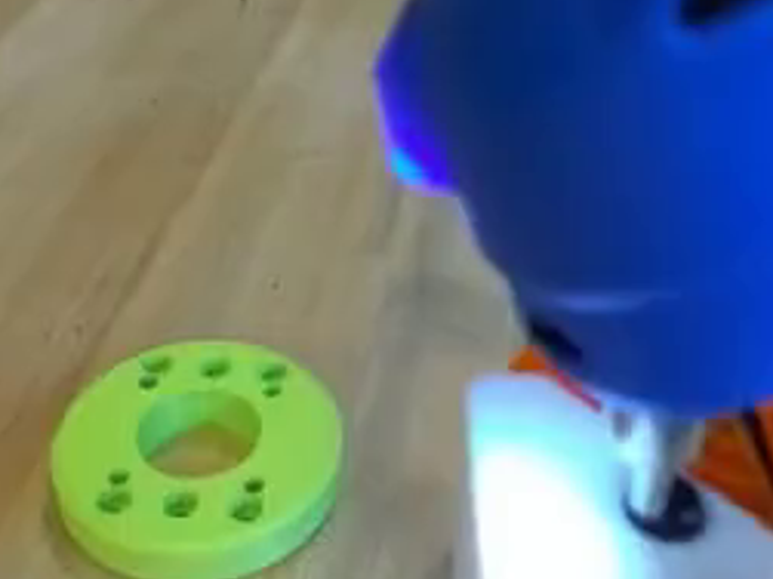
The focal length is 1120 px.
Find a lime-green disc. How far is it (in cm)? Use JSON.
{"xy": [183, 531], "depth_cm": 31.6}
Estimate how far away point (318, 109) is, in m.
0.549
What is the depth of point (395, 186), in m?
0.498
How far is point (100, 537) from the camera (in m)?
0.317
